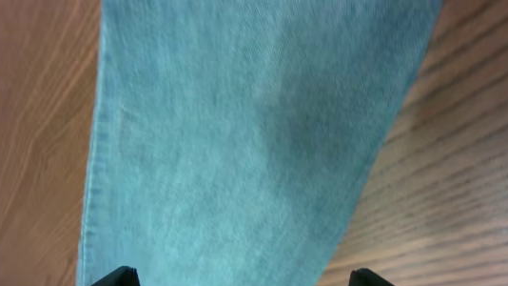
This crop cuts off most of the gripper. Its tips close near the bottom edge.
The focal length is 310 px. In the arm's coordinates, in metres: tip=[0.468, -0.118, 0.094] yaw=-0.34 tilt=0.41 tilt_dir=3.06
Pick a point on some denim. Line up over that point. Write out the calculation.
Denim: pixel (245, 143)
Where the gripper would land: (313, 149)
Error right in the picture ≈ -0.042 m
Error up in the picture ≈ -0.005 m
Picture right, in the arm's axes = (cos(yaw), sin(yaw)) = (cos(-0.34), sin(-0.34)) = (0.943, -0.333)
Picture up, in the arm's axes = (-sin(yaw), cos(yaw)) = (0.333, 0.943)
Move = error right * picture right + error up * picture up = -0.042 * (0.943, -0.333) + (-0.005) * (0.333, 0.943) = (-0.041, 0.009) m
Goal = tip + move = (0.468, -0.118) + (-0.041, 0.009) = (0.427, -0.109) m
Length of the move = sqrt((-0.041)^2 + 0.009^2) = 0.042 m
Lined up already (within 0.02 m)? 0.042 >= 0.02, so no
